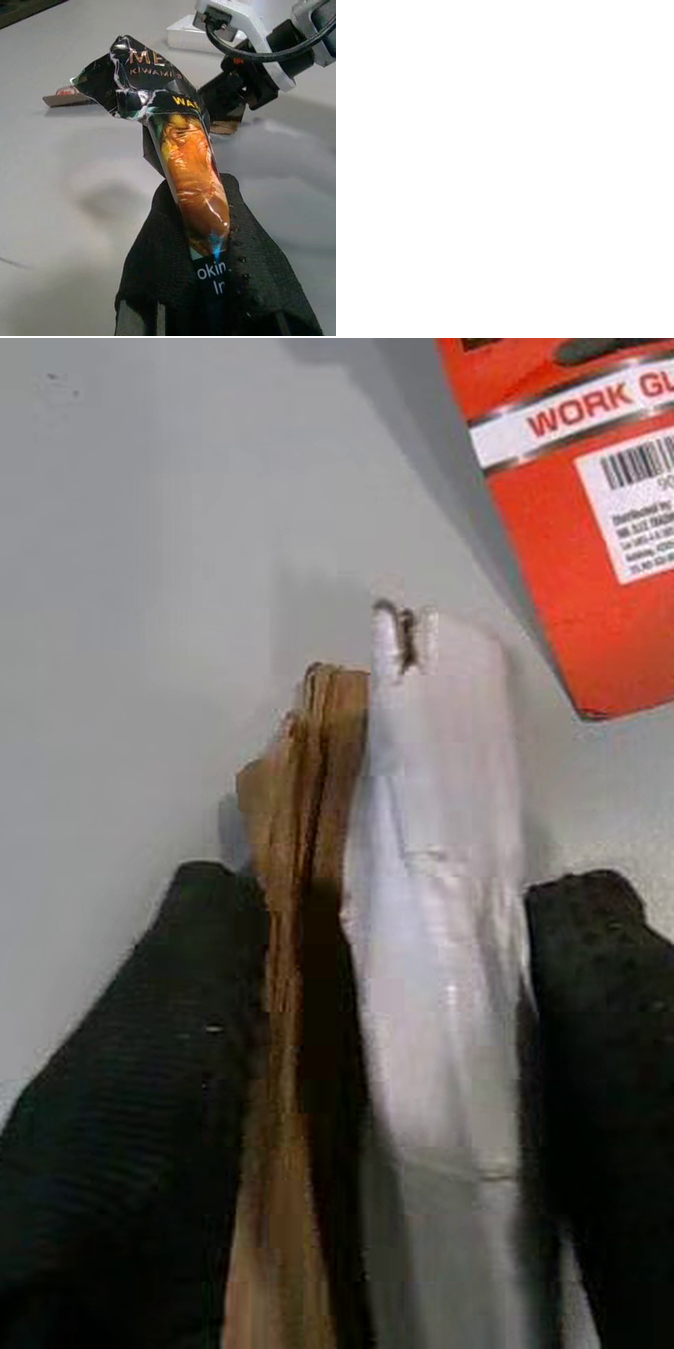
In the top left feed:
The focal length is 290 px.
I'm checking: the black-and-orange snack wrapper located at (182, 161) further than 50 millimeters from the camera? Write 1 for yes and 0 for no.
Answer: 1
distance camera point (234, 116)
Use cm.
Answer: 28.7 centimeters.
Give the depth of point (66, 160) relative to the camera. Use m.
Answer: 0.266 meters.
